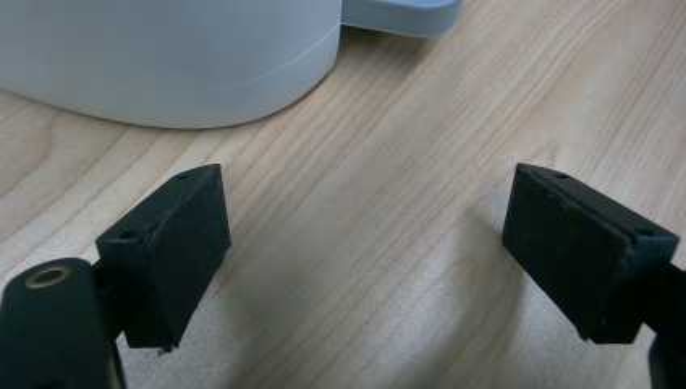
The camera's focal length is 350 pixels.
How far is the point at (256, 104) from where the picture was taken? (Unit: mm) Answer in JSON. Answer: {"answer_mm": 106}
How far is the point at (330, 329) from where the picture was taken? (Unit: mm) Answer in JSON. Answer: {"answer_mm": 91}
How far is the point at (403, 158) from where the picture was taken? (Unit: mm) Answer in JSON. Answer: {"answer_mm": 112}
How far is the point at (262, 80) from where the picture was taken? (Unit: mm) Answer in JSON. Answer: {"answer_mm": 99}
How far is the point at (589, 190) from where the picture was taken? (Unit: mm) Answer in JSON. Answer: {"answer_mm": 75}
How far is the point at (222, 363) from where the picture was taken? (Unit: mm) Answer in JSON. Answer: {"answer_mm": 87}
